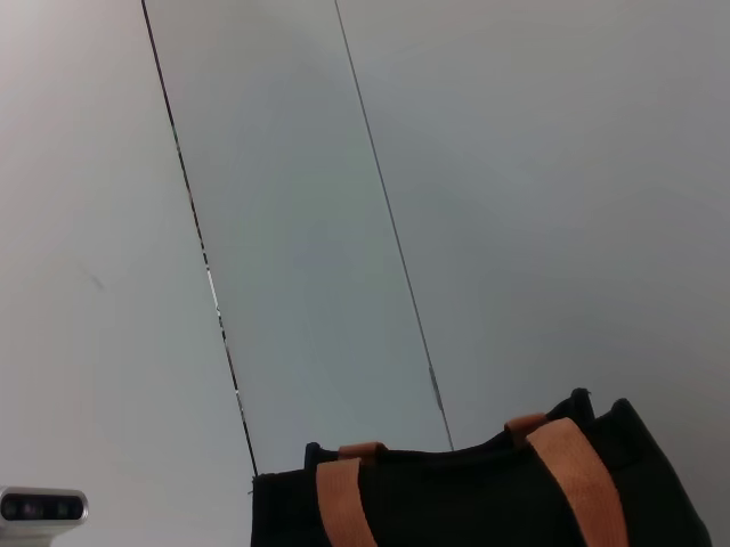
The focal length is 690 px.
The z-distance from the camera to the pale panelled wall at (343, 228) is 82.0cm.
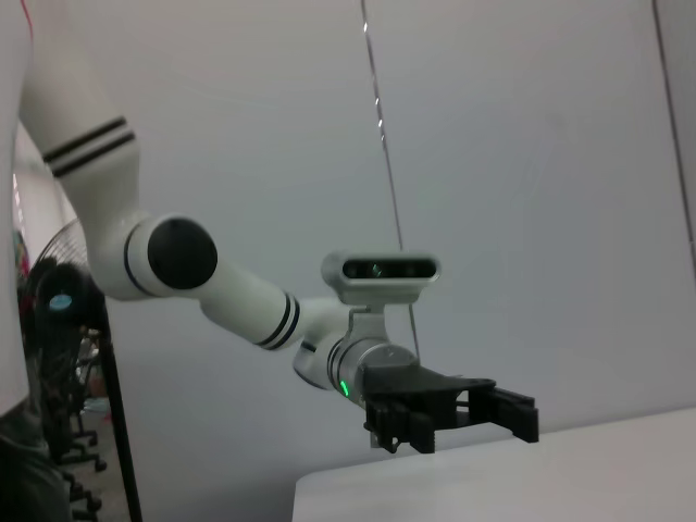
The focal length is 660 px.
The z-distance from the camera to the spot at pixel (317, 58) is 87.9cm.
